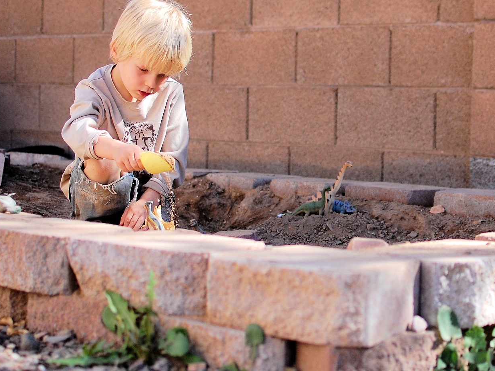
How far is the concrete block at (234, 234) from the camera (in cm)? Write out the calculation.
Edges: (214, 233), (259, 239)
Real size ≈ 20.4 cm
Apparent size = √((259 - 214)² + (239 - 233)²) = 45 px
Focal length ≈ 700 px
Depth = focal length · real size / apparent size = 700 · 20.4 / 45 = 317.3 cm
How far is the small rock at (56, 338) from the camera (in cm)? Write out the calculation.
Edges: (43, 341), (73, 333)
Real size ≈ 9.2 cm
Apparent size = √((73 - 43)² + (341 - 333)²) = 31 px
Depth = focal length · real size / apparent size = 700 · 9.2 / 31 = 207.7 cm
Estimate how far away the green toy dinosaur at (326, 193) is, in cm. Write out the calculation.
Edges: (293, 215), (350, 161)
Real size ≈ 40.8 cm
Apparent size = √((350 - 293)² + (215 - 161)²) = 79 px
Depth = focal length · real size / apparent size = 700 · 40.8 / 79 = 361.5 cm
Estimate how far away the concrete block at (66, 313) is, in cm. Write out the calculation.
Edges: (28, 293), (116, 340)
Real size ≈ 30.0 cm
Apparent size = √((116 - 28)² + (340 - 293)²) = 100 px
Depth = focal length · real size / apparent size = 700 · 30.0 / 100 = 210.0 cm
